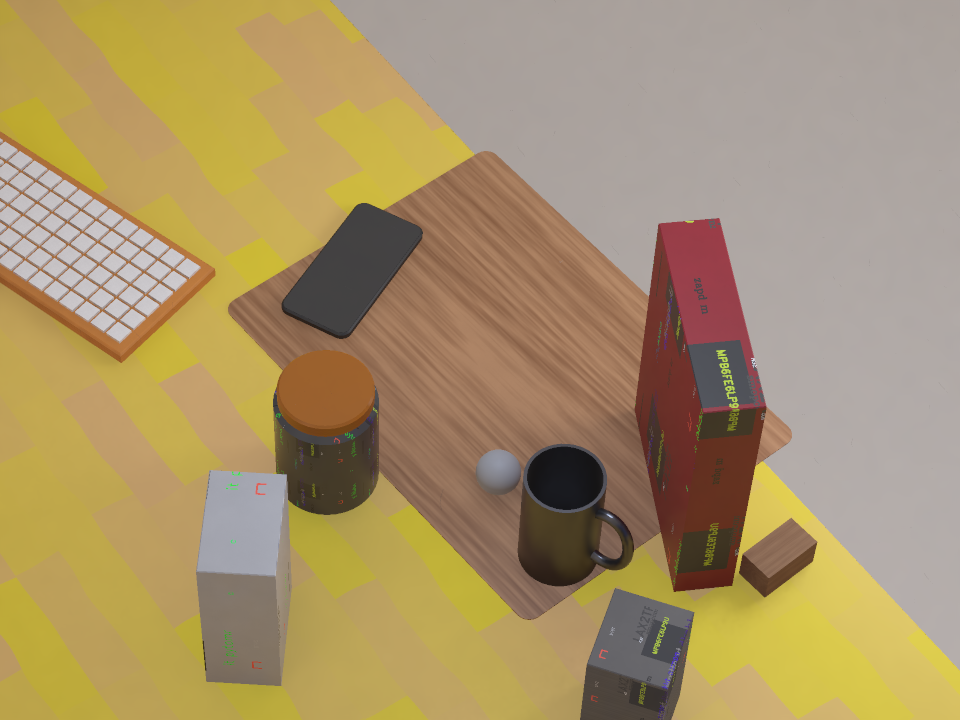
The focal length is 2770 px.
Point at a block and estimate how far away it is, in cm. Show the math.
Pixel: (777, 557)
Endpoints: (747, 580), (808, 534)
Span in the image = √((808 − 747)² + (580 − 534)²) = 76 px
True span ≈ 6.6 cm
Depth = focal length × true span / span in the image = 2770 × 6.6 / 76 = 240.6 cm
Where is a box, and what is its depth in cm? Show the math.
Pixel: (637, 660)
Endpoints: (591, 652), (683, 668)
Span in the image = √((683 − 591)² + (668 − 652)²) = 93 px
True span ≈ 7.7 cm
Depth = focal length × true span / span in the image = 2770 × 7.7 / 93 = 229.3 cm
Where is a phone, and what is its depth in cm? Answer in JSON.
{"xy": [352, 270], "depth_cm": 256.0}
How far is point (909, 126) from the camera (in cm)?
351.3
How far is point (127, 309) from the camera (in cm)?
251.6
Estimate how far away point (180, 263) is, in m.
2.553
